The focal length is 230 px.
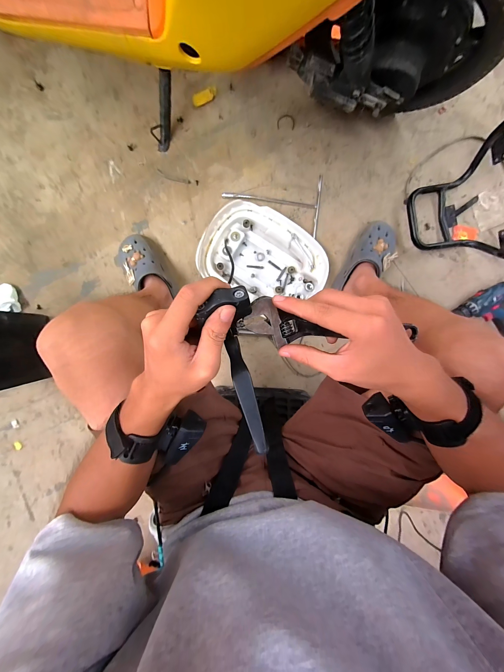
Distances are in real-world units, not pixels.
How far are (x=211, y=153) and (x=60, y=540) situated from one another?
0.851 meters

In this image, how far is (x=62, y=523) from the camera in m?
0.236

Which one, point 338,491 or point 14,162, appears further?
point 14,162

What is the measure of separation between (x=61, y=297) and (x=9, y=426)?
0.423 meters

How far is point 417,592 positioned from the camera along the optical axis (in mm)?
193

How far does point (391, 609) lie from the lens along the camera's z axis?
177mm

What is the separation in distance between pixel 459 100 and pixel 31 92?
3.938 feet

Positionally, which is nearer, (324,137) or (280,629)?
(280,629)

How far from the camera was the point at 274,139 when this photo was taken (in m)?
0.660

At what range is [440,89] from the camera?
512mm

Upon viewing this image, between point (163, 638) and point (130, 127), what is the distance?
991 millimetres

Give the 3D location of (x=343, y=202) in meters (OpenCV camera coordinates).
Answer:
(0.265, -0.387, 0.667)

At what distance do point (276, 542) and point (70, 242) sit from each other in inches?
33.90

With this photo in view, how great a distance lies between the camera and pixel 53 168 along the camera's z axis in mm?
659

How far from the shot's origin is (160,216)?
0.672 meters

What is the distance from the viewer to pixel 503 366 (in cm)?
26.6

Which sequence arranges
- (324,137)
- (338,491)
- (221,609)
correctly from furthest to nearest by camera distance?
(324,137)
(338,491)
(221,609)

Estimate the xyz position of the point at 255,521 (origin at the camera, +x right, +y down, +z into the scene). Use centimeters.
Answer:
(0.4, 22.4, 27.9)

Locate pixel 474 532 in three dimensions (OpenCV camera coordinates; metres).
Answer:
(0.220, 0.194, 0.227)

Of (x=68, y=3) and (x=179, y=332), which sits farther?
(x=68, y=3)

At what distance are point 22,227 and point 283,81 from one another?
847 millimetres

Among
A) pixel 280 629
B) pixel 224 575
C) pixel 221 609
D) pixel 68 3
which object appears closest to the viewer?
pixel 280 629

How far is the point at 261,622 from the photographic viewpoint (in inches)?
6.82
